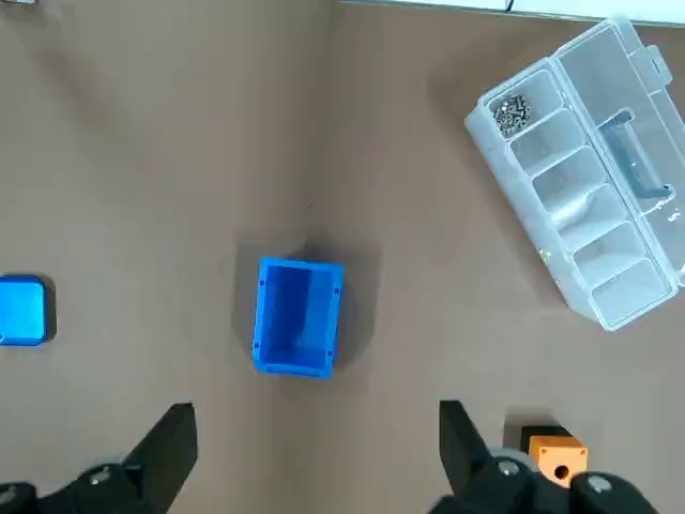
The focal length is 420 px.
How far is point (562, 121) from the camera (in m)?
0.542
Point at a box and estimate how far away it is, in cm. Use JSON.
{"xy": [299, 316], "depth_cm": 64.5}
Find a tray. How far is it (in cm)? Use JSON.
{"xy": [23, 310], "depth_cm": 63.9}
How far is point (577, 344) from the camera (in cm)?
64.9
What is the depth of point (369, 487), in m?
0.674
